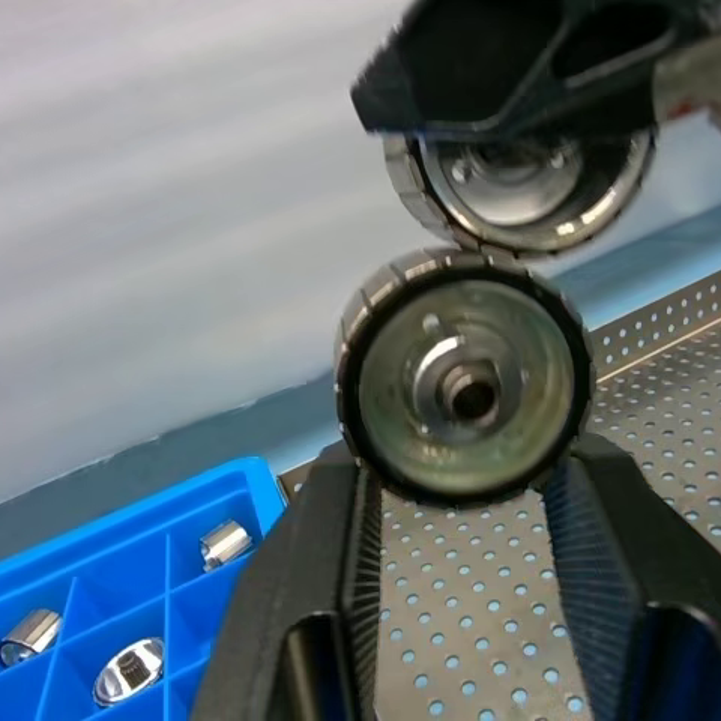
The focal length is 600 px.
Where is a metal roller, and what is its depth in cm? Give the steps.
Position in the image: (464, 368)
Edge pixels: (337, 377), (591, 377)
Apparent span = 591 - 337 = 254 px
True span: about 3.7 cm
Depth = focal length * true span / apparent span = 600 * 3.7 / 254 = 8.7 cm
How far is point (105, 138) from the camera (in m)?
0.47
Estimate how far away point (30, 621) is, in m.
0.29
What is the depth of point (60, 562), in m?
0.30
